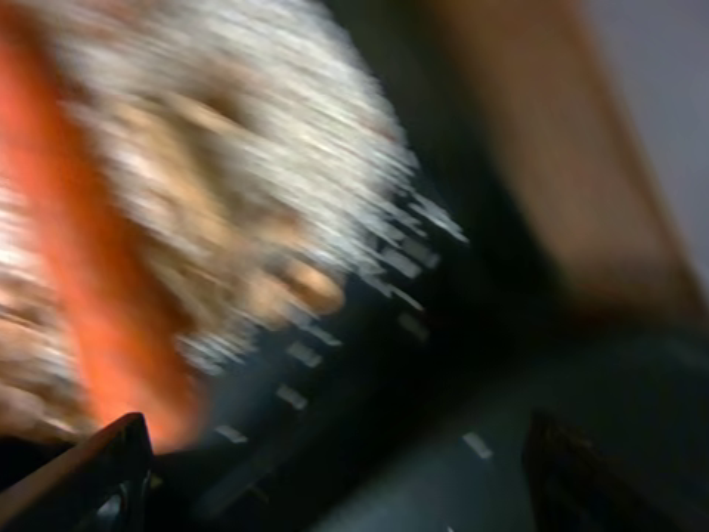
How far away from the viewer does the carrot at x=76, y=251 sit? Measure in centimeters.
The depth of the carrot at x=76, y=251 is 14 centimeters.
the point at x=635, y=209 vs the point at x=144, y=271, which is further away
When the point at x=635, y=209 and the point at x=144, y=271 are compared by camera distance, the farther is the point at x=635, y=209.
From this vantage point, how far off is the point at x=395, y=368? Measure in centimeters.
The camera sees the point at x=395, y=368 at a depth of 20 centimeters.
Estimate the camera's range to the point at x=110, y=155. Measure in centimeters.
The distance between the lens and the point at x=110, y=155 is 13 centimeters.
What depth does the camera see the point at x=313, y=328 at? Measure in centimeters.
The distance between the lens and the point at x=313, y=328 is 18 centimeters.
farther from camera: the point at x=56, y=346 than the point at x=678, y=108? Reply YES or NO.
NO
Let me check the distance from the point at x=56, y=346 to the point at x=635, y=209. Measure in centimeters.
Taking depth into account, the point at x=56, y=346 and the point at x=635, y=209 are 24 centimeters apart.
